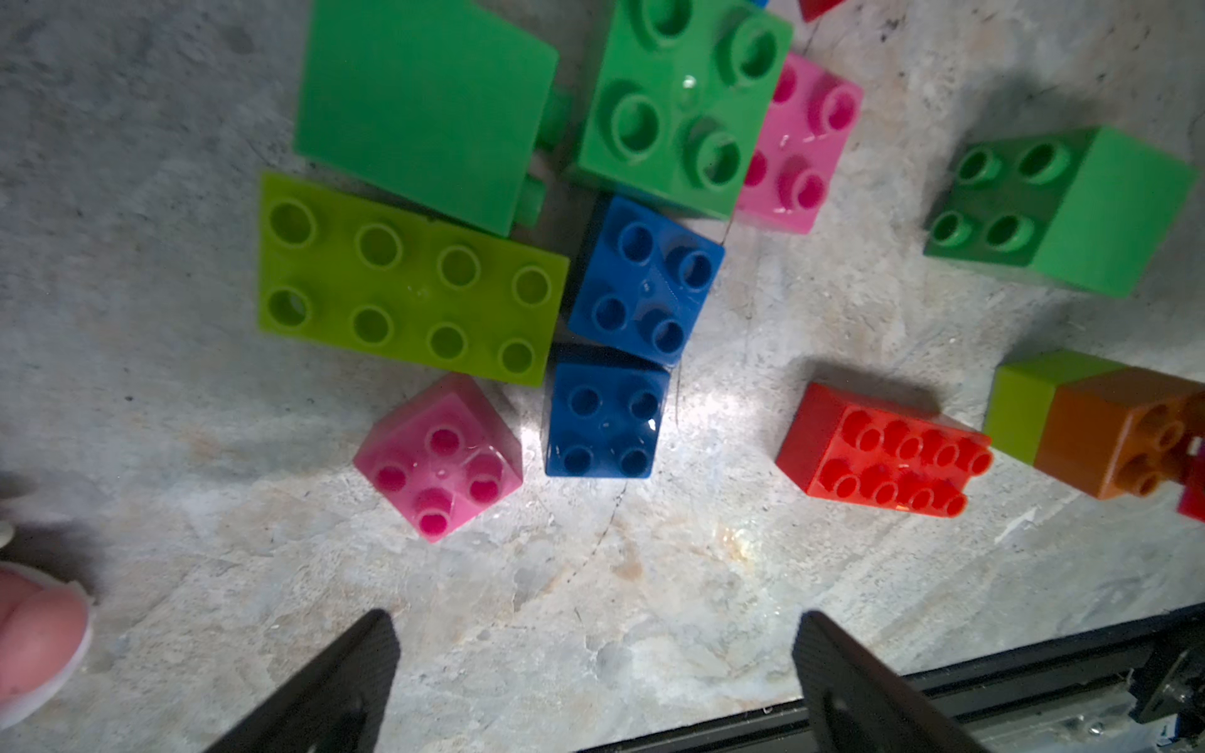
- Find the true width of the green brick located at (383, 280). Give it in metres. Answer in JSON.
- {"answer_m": 0.030}
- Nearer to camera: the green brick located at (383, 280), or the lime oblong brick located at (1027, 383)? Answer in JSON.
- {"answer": "green brick"}
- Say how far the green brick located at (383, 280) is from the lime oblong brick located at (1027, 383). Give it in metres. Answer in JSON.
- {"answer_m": 0.212}
